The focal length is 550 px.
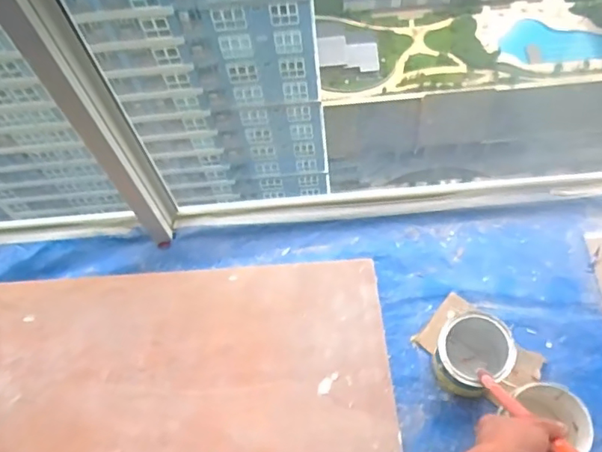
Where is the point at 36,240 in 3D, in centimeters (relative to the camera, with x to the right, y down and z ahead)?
(-76.6, 4.2, 164.1)

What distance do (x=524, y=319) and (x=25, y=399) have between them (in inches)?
49.09

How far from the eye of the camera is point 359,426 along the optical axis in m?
1.33

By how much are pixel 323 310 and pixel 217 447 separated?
0.42 meters

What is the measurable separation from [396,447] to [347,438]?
0.388 feet

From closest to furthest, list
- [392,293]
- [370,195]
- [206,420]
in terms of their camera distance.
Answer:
1. [206,420]
2. [392,293]
3. [370,195]

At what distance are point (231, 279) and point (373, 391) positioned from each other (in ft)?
1.56

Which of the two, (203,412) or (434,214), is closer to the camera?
(203,412)

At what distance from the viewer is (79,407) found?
134.3 centimetres

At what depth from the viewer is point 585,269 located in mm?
1461

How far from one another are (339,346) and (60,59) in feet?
2.94

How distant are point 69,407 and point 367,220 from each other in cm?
89.9

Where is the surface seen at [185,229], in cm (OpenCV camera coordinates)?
(-32.7, 1.0, 158.6)

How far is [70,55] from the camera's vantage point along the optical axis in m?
1.07

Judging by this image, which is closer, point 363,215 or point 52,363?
point 52,363

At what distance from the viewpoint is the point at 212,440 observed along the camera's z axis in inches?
51.23

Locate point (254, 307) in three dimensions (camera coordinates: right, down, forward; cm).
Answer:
(-12.0, 21.2, 145.1)

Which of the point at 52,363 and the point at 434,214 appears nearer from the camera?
the point at 52,363

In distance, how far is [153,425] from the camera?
1332 mm

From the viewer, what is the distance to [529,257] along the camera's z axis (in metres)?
1.50

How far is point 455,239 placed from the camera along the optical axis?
1543mm

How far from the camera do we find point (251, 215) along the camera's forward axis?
5.205 feet

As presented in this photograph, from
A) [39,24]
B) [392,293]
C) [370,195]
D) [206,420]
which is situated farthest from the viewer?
[370,195]
